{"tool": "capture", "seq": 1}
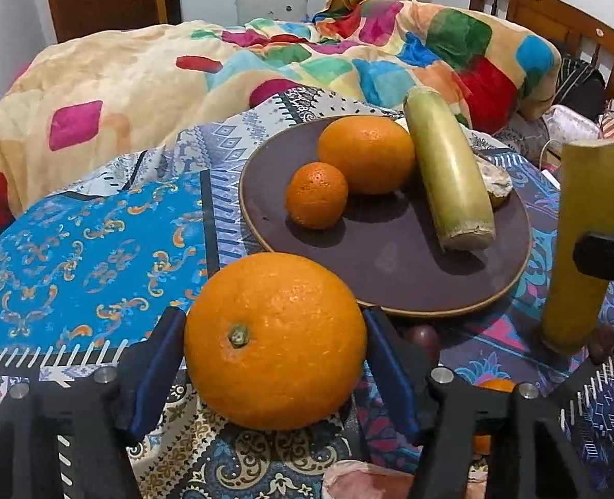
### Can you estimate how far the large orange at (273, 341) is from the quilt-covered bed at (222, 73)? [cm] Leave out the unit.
42

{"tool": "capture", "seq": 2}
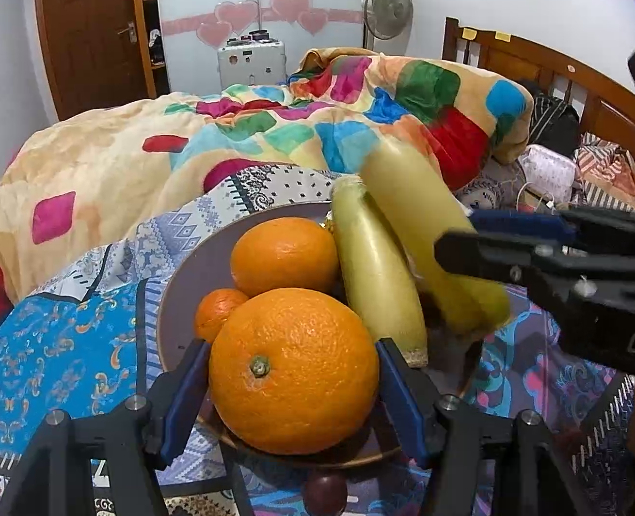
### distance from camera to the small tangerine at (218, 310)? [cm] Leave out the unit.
14

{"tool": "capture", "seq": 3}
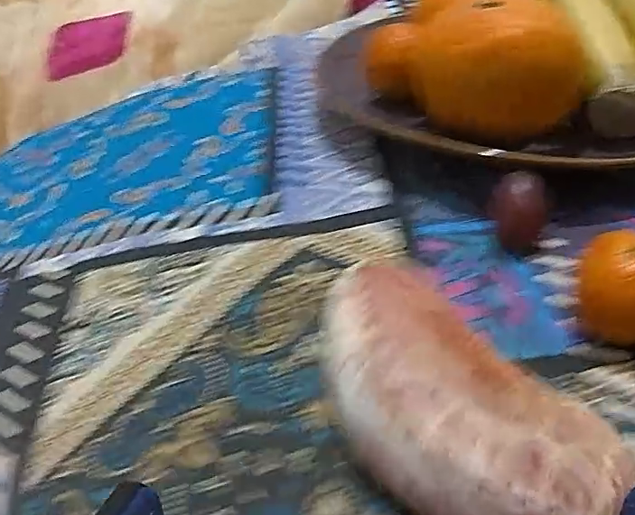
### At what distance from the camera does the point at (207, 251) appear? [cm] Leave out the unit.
20

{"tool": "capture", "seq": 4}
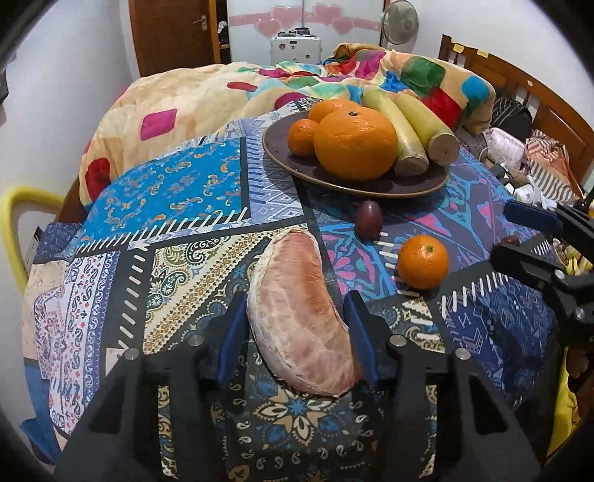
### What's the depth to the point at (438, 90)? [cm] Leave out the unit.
46

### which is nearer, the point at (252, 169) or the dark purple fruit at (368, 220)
dark purple fruit at (368, 220)

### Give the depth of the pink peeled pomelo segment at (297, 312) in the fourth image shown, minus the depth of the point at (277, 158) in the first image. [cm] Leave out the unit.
-12

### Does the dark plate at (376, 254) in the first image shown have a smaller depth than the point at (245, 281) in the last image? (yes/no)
No

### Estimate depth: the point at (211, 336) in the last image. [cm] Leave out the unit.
8

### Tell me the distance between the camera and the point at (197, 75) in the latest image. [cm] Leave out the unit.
58

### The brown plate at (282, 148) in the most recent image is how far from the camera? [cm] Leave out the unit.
21

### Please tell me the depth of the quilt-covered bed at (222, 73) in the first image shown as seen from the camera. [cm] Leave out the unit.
39

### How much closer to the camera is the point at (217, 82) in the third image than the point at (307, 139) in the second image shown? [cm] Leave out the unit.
16

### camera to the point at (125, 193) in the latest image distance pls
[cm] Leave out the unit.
20

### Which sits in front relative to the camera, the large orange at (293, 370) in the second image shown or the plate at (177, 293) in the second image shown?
large orange

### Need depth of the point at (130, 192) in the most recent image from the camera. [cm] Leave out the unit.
20

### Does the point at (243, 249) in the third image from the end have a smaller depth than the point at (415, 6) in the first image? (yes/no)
Yes

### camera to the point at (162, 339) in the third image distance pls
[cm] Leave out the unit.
17

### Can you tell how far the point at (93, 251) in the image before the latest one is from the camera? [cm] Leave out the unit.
21

